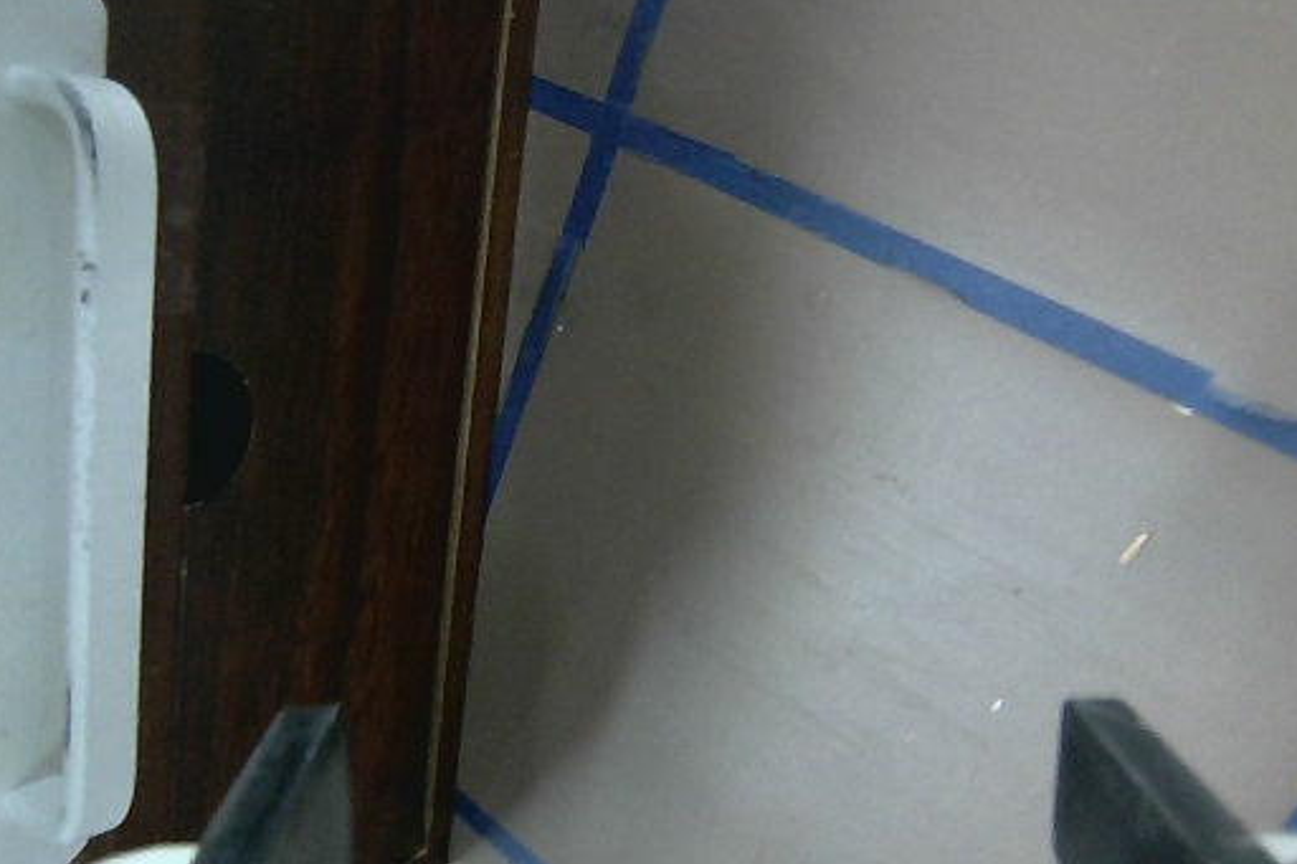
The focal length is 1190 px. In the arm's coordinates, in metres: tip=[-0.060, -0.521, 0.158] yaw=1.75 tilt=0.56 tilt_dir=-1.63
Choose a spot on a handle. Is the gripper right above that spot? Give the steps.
Handle: pixel (54, 148)
Going straight down, the gripper lands at: (1011, 544)
Error right in the image ≈ -0.141 m
Error up in the image ≈ 0.090 m
Image right, in the arm's axes = (cos(yaw), sin(yaw)) = (cos(1.75), sin(1.75)) = (-0.178, 0.984)
Image up, in the arm's axes = (-sin(yaw), cos(yaw)) = (-0.984, -0.178)
Move = error right * image right + error up * image up = -0.141 * (-0.178, 0.984) + 0.090 * (-0.984, -0.178) = (-0.063, -0.155) m
Target = tip + move = (-0.060, -0.521) + (-0.063, -0.155) = (-0.123, -0.676) m
Length of the move = sqrt((-0.063)^2 + (-0.155)^2) = 0.167 m
Lined up (within 0.02 m)? 0.167 >= 0.02, so no
